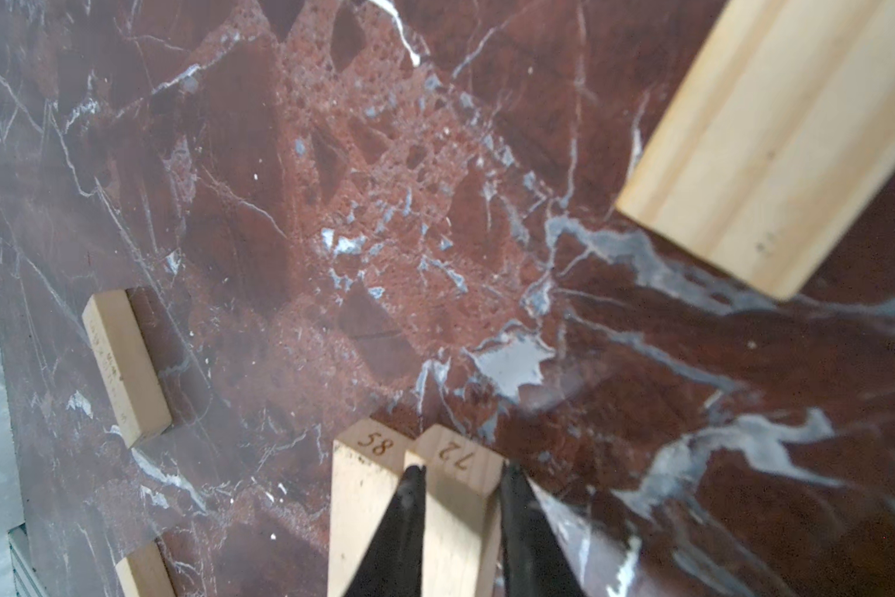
- Does aligning the hand with the grooved tan block at pixel <142, 414> involve moving right? Write 1 for yes and 0 for no.
- 0
- Would moving the gripper 4 centimeters in its pointing direction leave it still before the grooved tan block at pixel <142, 414>? Write 1 for yes and 0 for no.
- 1
